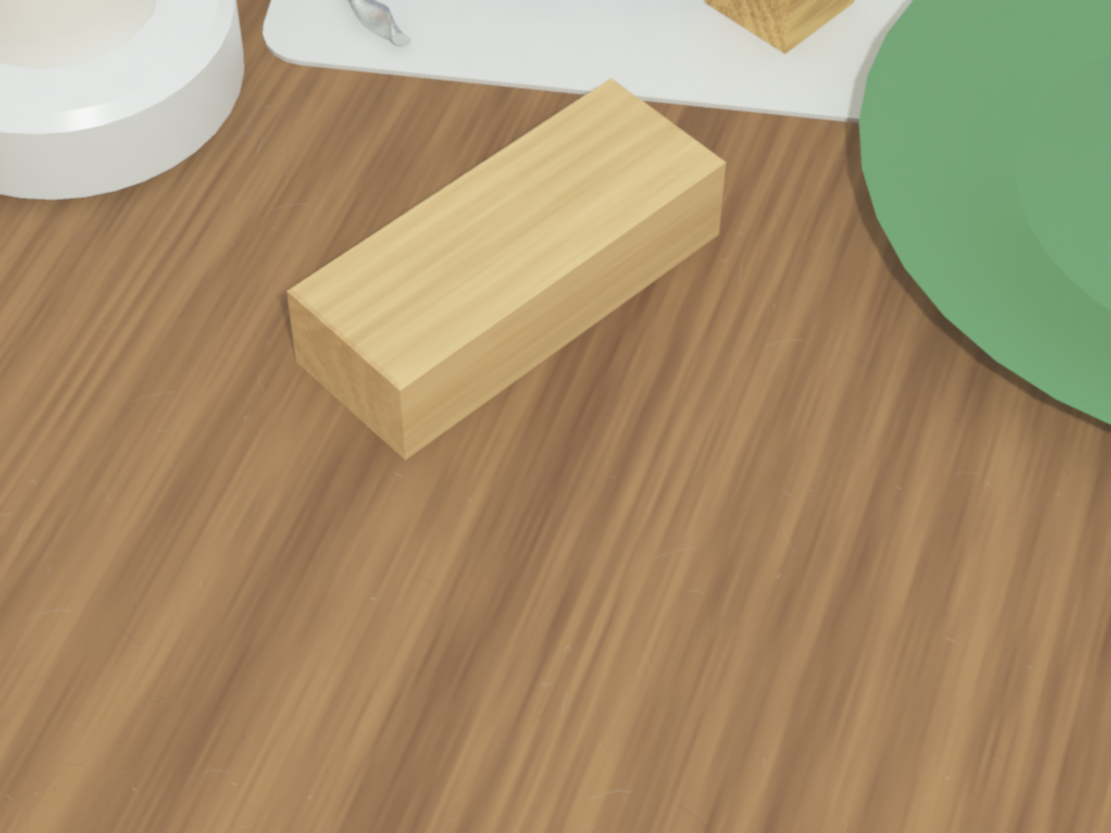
Depth to point (1040, 90), please. Report lengths in inches.
=> 26.9 inches.
Report the depth value at the block at (505, 266). Report lengths in inches.
=> 23.7 inches.
How far off is point (460, 76) from whoever took this picture (inches)?
=> 27.2 inches.
Based on this photo, what's the distance between point (401, 394) and the block at (505, 266) (inches)?
=> 2.0 inches.
How far is point (505, 155) to point (460, 76) (inches)?
=> 2.9 inches.
